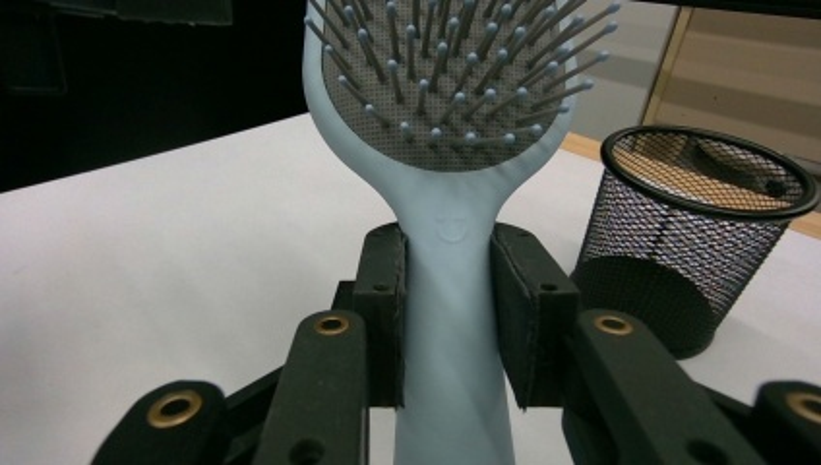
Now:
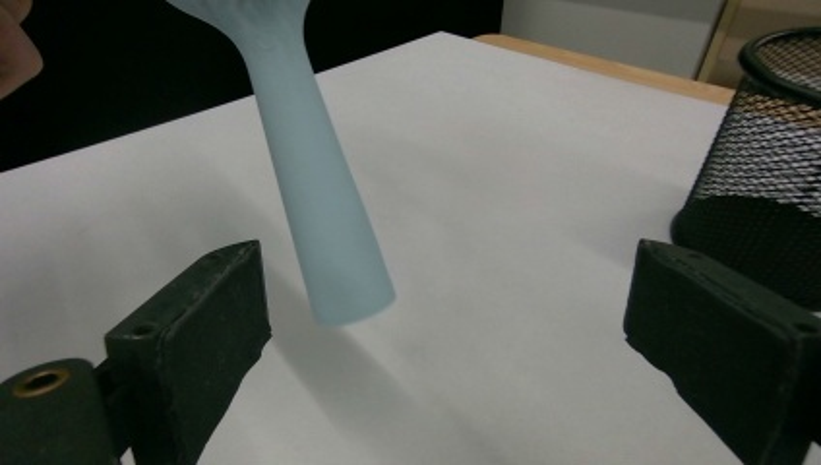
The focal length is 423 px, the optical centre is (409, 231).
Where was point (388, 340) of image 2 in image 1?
hidden
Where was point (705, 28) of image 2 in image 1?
[643, 92]
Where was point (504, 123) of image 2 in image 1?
hidden
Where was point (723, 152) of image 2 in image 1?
[600, 217]
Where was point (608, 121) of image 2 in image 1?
[532, 180]
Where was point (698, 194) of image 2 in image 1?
[586, 252]
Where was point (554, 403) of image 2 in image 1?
hidden
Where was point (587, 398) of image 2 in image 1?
hidden
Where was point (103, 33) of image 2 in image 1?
[67, 71]
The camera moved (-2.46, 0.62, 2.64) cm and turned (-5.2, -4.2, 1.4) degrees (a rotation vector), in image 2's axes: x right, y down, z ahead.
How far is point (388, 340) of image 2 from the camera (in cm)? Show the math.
Match in image 1: hidden, so can't triangulate
Depth by eye ≈ 19.6 cm
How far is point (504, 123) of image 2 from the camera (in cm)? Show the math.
Match in image 1: hidden, so can't triangulate
Depth by eye ≈ 34.9 cm
